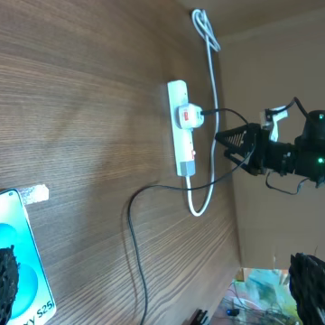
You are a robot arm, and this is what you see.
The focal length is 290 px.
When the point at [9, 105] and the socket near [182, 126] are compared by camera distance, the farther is the socket near [182, 126].
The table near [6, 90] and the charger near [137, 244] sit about 29.8 cm from each other.
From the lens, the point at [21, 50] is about 31.5 cm away.
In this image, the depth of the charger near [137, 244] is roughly 47.6 cm.
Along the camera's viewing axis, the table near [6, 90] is 29.7 cm out.
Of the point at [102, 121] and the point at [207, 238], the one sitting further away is the point at [207, 238].
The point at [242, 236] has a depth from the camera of 100.6 cm.
